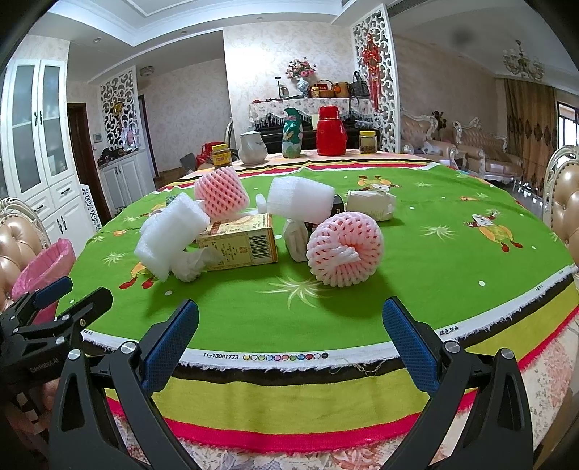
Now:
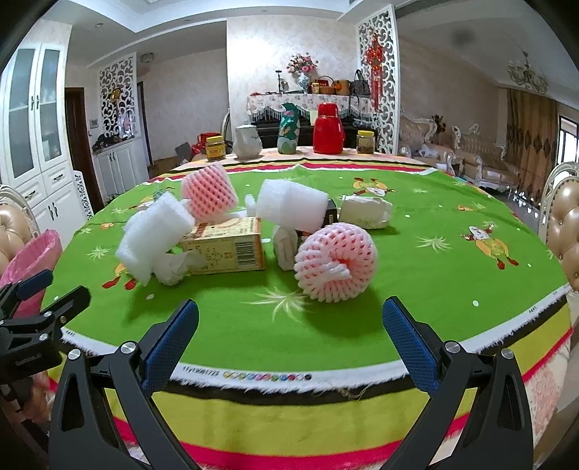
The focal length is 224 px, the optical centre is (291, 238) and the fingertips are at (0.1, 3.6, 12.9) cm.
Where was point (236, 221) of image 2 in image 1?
[249, 218]
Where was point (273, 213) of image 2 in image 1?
[283, 209]
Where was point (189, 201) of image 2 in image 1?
[203, 201]
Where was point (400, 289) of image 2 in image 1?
[407, 274]
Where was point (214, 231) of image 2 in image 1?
[229, 228]
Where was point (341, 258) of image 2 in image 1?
[350, 243]
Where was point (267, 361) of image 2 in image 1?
[285, 343]
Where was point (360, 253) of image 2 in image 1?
[367, 237]
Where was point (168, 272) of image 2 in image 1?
[186, 268]
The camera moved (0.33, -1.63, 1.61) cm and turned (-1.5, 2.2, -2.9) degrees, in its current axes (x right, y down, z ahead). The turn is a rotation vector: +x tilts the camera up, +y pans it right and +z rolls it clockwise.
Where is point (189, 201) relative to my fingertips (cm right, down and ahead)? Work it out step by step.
Same point in image 1: (203, 201)
Lens distortion: small
Without the rotation = (203, 201) rotated by (1.5, -2.2, 2.9) degrees = (195, 190)
Parallax in y = 190 - 201 = -11 px
Pixels from centre = 190 - 238 = -48 px
Depth = (focal length × move down - pixels from centre × move ahead) / parallax = (224 × (-1.63) - (-48) × 1.61) / (-11) = (-365.12 - (-77.28)) / (-11) = -287.84 / (-11) = 26.2 cm
Right of the camera ≈ -13.1 cm
Down from the camera ≈ -4.8 cm
Offset = (right, down, depth) - fingertips = (-13.1, -4.8, 26.2) - (0.1, 3.6, 12.9) = (-13.2, -8.4, 13.3) cm
Between the fingers? no
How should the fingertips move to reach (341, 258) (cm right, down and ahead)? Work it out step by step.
Same point in image 1: (350, 243)
Lens distortion: small
Without the rotation = (350, 243) rotated by (1.5, -2.2, 2.9) degrees = (341, 240)
Parallax in y = 240 - 258 = -18 px
Pixels from centre = 240 - 238 = 2 px
Depth = (focal length × move down - pixels from centre × move ahead) / parallax = (224 × (-1.63) - 2 × 1.61) / (-18) = (-365.12 - 3.22) / (-18) = -368.34 / (-18) = 20.5 cm
Right of the camera = (x - centre x) × depth / focal length = (341 - 291) × 20.5 / 224 = 4.6 cm
Down from the camera = (y - centre y) × depth / focal length = (258 - 238) × 20.5 / 224 = 1.8 cm
Offset = (right, down, depth) - fingertips = (4.6, 1.8, 20.5) - (0.1, 3.6, 12.9) = (4.5, -1.8, 7.6) cm
Between the fingers? no
